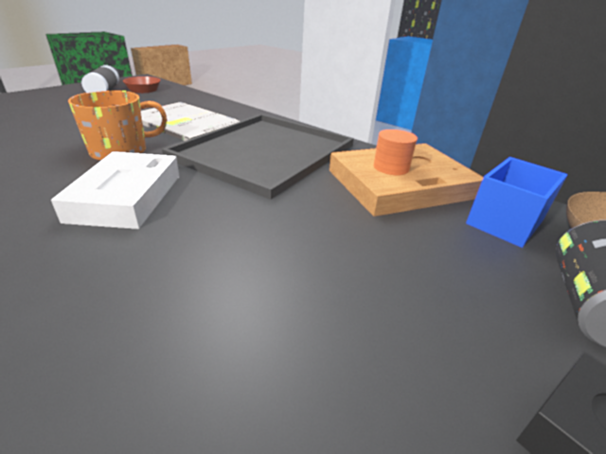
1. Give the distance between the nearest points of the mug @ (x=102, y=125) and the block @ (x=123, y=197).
around 4.3 cm
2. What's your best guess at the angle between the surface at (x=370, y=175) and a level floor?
around 0°
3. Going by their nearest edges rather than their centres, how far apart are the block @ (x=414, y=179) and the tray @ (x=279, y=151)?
around 1.9 cm
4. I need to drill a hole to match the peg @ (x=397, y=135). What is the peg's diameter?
around 5.4 cm
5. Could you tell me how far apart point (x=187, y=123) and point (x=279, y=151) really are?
around 21.7 cm
